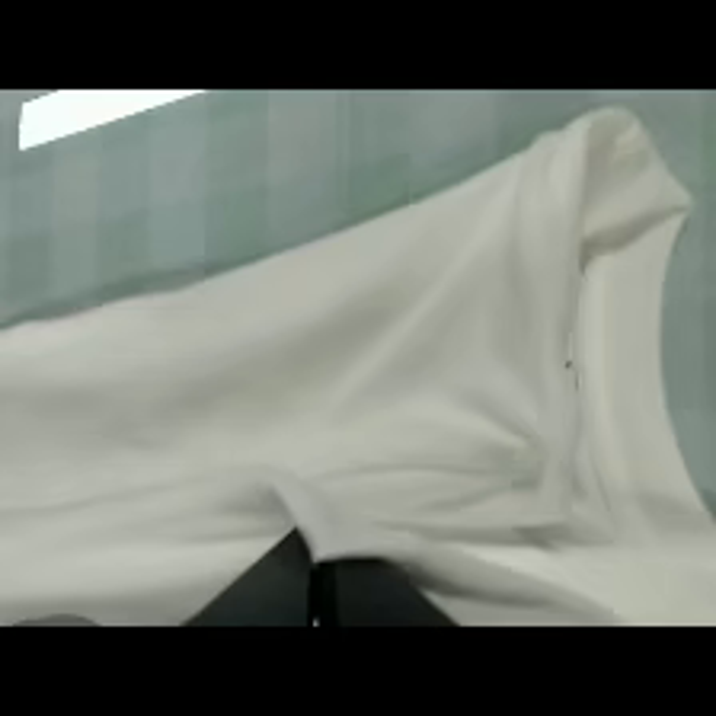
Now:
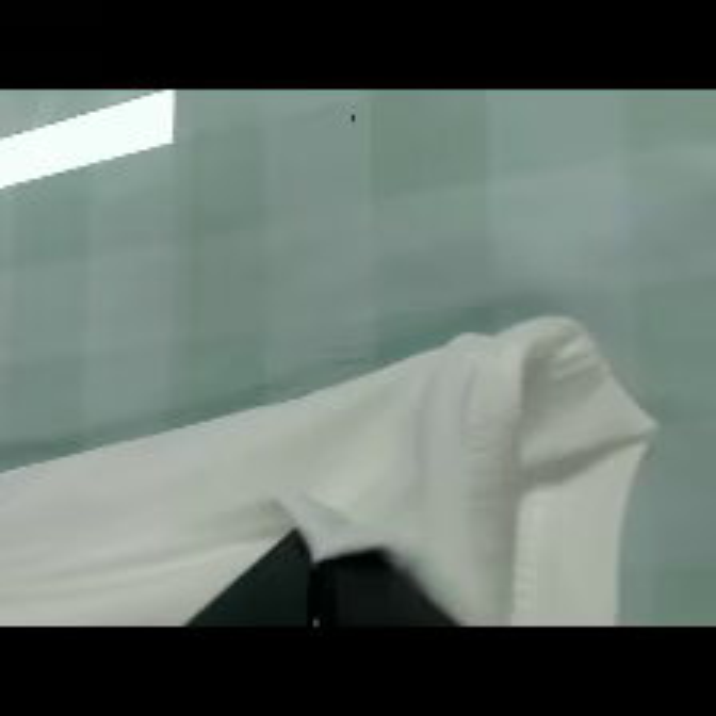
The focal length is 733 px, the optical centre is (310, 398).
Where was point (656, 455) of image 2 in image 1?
[690, 227]
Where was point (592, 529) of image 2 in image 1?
[640, 285]
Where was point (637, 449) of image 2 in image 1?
[676, 220]
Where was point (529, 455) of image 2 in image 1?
[593, 234]
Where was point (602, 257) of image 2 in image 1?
out of view
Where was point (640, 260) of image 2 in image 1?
out of view
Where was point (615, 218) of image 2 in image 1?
out of view
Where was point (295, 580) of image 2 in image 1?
on the gripper
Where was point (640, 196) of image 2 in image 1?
out of view
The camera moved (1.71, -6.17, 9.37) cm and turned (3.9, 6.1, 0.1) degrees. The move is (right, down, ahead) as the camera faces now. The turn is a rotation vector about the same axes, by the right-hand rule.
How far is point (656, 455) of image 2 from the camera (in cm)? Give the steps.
In image 1: (690, 227)
Lens distortion: small
With the camera's turn undone = (690, 227) rotated by (-3.9, -6.1, -0.1) degrees = (591, 285)
Shift in y = 285 − 455 = -170 px
Pixels from centre = 285 − 398 = -113 px
Depth = (focal length × move down − pixels from centre × move ahead) / shift = (733 × (-6.17) − (-113) × 9.37) / (-170) = (-4522.61 − (-1058.81)) / (-170) = -3463.8 / (-170) = 20.4 cm
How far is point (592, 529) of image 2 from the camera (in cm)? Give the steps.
In image 1: (640, 285)
Lens distortion: small
With the camera's turn undone = (640, 285) rotated by (-3.9, -6.1, -0.1) degrees = (548, 339)
Shift in y = 339 − 529 = -190 px
Pixels from centre = 339 − 398 = -59 px
Depth = (focal length × move down − pixels from centre × move ahead) / shift = (733 × (-6.17) − (-59) × 9.37) / (-190) = (-4522.61 − (-552.83)) / (-190) = -3969.78 / (-190) = 20.9 cm
